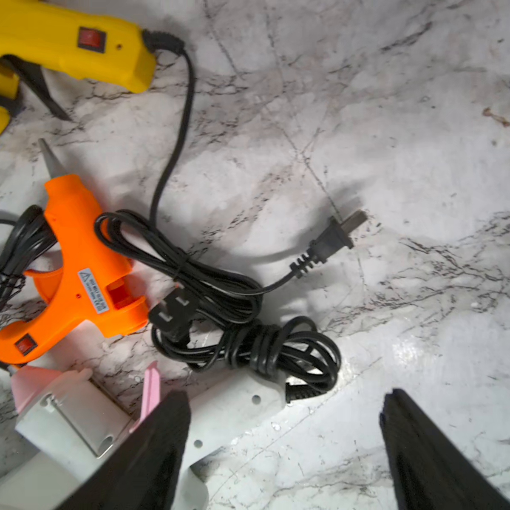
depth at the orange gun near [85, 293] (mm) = 185
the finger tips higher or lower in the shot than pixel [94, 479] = higher
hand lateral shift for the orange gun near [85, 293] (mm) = 132 left
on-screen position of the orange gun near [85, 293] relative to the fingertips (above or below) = above
